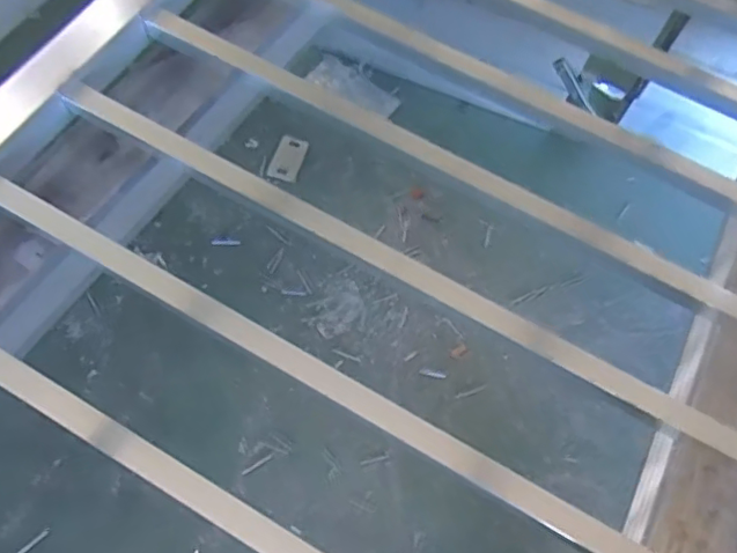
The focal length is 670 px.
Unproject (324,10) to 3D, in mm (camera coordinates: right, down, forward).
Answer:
(-55, -332, 832)

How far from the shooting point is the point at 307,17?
0.84m

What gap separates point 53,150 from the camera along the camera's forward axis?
0.70 m

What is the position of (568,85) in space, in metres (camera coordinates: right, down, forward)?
(0.358, -0.343, 1.193)

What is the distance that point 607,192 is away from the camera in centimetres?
123.8

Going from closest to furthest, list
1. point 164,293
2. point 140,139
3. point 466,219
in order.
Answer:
point 164,293 < point 140,139 < point 466,219

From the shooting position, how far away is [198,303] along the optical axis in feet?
1.96

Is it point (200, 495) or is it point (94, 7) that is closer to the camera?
point (200, 495)

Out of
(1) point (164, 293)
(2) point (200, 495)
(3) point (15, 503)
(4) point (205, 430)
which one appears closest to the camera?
(2) point (200, 495)

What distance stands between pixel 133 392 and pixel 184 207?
317 mm

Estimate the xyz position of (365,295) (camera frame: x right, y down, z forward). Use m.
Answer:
(-0.006, 0.032, 1.098)

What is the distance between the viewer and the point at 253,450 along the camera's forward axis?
1.02 m

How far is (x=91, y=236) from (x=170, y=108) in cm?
23.6

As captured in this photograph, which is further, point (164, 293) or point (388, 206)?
point (388, 206)

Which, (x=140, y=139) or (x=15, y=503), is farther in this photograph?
(x=15, y=503)

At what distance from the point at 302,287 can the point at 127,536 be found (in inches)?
18.09

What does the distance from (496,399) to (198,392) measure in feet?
1.54

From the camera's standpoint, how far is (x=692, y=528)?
61.2cm

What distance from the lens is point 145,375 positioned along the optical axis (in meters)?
1.03

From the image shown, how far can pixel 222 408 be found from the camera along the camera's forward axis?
3.340ft

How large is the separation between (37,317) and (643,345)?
0.94m

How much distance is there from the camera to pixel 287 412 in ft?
3.33

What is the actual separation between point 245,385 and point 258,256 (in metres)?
0.24
